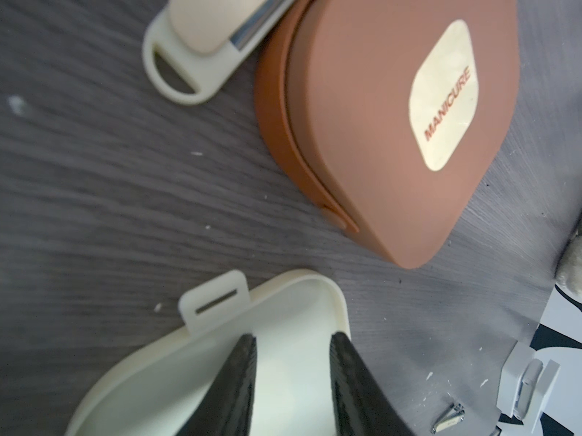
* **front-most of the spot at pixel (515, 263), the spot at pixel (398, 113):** the spot at pixel (398, 113)
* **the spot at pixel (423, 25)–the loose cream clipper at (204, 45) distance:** 6.1 centimetres
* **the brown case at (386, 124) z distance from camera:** 7.1 centimetres
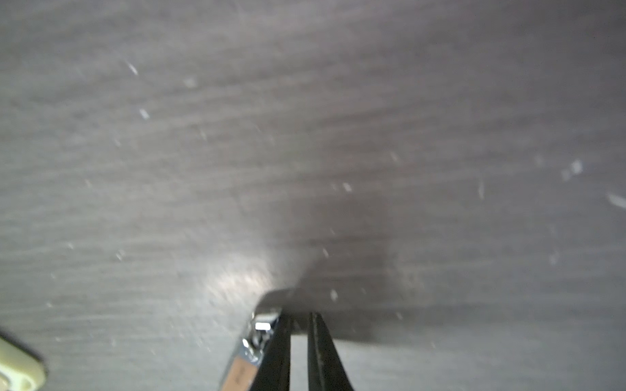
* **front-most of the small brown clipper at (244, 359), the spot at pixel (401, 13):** the spot at pixel (401, 13)
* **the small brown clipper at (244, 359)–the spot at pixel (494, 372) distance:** 10.3 centimetres
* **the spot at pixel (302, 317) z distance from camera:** 9.6 centimetres
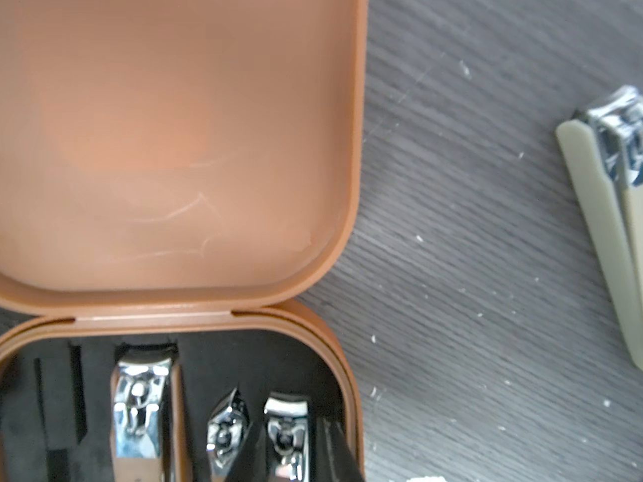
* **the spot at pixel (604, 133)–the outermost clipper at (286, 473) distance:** 12.1 centimetres
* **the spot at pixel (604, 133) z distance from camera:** 9.5 centimetres
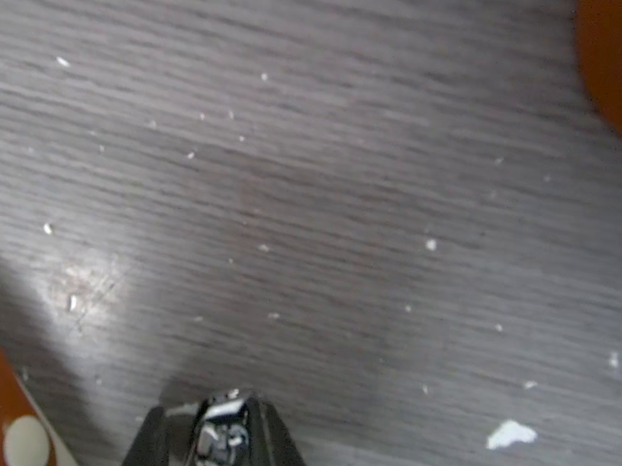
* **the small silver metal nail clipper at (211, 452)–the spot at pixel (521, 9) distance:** 10.7 centimetres
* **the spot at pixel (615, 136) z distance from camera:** 9.3 centimetres
